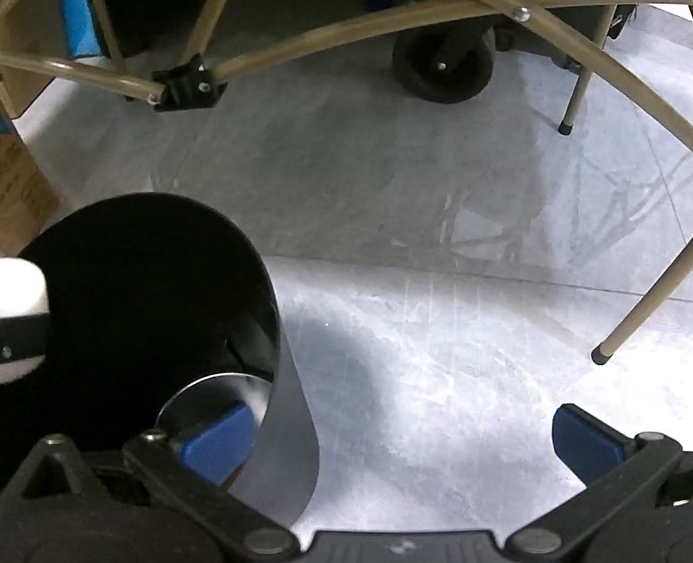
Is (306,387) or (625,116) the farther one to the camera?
(625,116)

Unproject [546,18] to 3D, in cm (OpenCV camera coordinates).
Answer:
(9.4, -13.3, 18.4)

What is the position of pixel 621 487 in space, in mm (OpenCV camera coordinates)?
(45, 35, 61)

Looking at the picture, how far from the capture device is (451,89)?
0.691 meters

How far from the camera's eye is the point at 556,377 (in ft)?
1.567

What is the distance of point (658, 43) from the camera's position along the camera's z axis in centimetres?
93.8

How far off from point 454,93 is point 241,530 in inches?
29.38

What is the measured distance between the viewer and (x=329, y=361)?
0.501m

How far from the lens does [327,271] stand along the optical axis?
0.563m

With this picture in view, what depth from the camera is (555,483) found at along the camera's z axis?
0.412m

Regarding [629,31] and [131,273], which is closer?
[131,273]

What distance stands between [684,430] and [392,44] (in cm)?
84.9

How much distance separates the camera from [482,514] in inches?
15.87

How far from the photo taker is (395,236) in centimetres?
58.8

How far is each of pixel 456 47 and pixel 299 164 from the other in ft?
0.984

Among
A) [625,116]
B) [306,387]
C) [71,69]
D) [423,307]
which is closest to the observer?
[71,69]

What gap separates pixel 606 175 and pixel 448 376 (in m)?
0.447

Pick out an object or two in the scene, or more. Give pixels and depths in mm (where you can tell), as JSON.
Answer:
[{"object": "shiny disc", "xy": [213, 400]}, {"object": "black wheeled cart", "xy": [444, 64], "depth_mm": 655}]
